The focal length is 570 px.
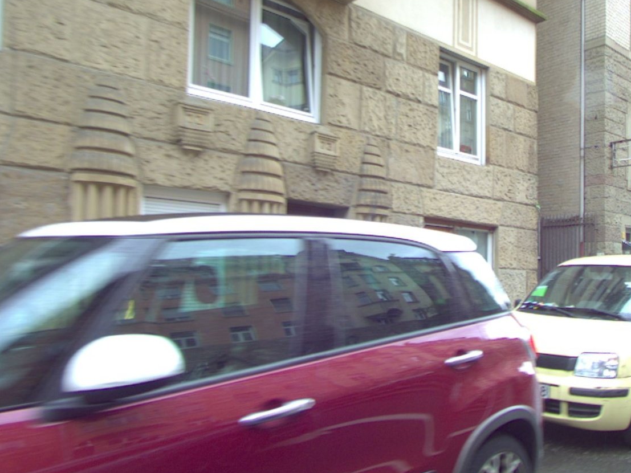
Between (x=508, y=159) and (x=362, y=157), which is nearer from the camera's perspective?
(x=362, y=157)

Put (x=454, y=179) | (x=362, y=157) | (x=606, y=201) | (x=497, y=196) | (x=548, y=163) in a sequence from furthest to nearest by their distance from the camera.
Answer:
(x=548, y=163), (x=606, y=201), (x=497, y=196), (x=454, y=179), (x=362, y=157)

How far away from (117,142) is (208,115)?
113 cm

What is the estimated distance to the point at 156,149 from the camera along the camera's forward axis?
647cm

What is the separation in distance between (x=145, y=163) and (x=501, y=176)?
6617mm

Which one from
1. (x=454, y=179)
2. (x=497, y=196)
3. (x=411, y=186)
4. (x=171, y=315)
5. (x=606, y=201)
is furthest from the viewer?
(x=606, y=201)

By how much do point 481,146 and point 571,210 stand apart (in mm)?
4759

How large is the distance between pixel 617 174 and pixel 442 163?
6.35m

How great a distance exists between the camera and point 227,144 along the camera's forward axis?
6979 mm

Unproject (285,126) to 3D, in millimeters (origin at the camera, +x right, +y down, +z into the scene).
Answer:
(-385, -1385, 7524)

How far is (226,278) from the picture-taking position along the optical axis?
1.94 m

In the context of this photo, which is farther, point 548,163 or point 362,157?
point 548,163

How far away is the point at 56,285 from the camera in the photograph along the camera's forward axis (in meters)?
1.77

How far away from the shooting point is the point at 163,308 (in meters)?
2.98

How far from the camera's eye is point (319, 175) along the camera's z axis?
307 inches

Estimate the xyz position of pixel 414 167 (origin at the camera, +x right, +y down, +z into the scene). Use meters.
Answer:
(1.58, -1.05, 8.96)

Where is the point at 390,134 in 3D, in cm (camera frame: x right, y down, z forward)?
(116, -150, 866)

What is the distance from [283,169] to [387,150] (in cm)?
202

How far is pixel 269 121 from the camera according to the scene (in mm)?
7339

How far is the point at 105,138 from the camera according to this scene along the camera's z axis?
596cm

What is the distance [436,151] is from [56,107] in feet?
18.7

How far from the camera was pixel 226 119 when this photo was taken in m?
7.01

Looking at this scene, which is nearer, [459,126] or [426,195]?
[426,195]
